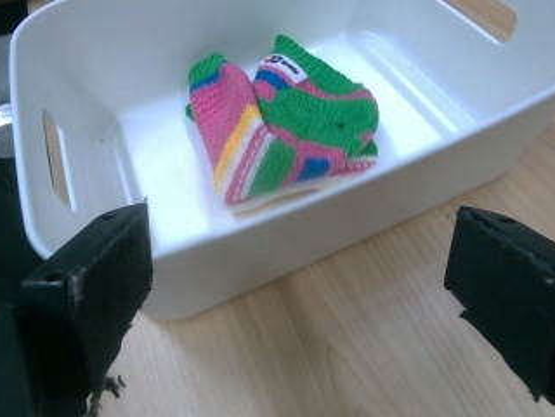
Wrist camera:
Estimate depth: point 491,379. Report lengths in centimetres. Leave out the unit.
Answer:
18.9
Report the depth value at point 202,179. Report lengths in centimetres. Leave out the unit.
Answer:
26.1
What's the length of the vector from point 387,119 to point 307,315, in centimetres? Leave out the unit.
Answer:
15.9
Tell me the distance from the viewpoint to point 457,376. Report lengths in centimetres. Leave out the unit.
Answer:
19.0
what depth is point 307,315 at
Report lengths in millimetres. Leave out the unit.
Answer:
210
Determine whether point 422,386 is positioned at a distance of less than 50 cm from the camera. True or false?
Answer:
true
